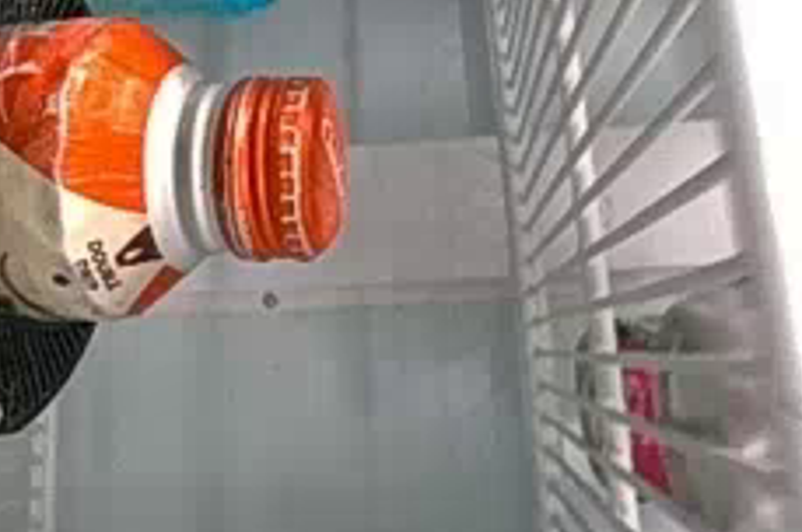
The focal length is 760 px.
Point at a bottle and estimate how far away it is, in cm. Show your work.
Location: (19, 169)
Opposite edges: (22, 29), (22, 309)
Span in the image = 309 - 29 = 280 px
Real span ≈ 5.2 cm
Depth = focal length * real span / span in the image = 760 * 5.2 / 280 = 14.1 cm
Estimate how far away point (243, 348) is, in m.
0.458
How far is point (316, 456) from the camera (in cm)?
43.8
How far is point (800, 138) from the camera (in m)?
0.106
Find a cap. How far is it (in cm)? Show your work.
Location: (281, 138)
Opposite edges: (280, 78), (280, 257)
Span in the image = 257 - 78 = 179 px
Real span ≈ 3.2 cm
Depth = focal length * real span / span in the image = 760 * 3.2 / 179 = 13.6 cm
